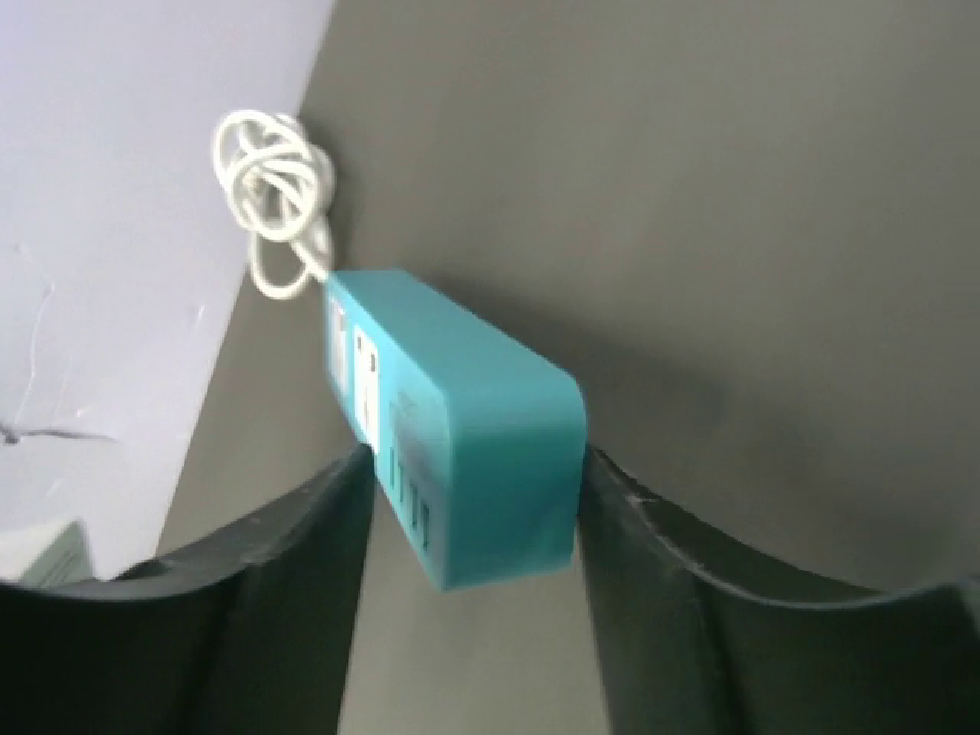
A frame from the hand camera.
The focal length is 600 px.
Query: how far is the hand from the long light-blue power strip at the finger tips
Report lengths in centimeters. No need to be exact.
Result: 4 centimetres.
